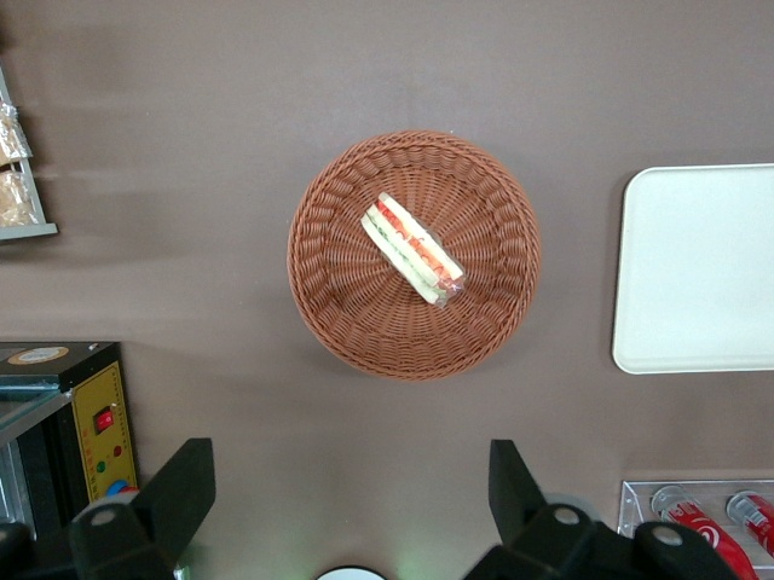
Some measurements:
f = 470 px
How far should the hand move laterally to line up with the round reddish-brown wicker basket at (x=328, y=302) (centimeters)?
6.3 cm to the left

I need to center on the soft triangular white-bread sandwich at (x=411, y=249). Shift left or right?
right

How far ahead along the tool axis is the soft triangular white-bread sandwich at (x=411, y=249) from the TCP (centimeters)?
34.7 cm

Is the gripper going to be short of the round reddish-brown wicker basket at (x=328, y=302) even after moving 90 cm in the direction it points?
no

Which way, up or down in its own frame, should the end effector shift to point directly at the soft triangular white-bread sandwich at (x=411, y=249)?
up

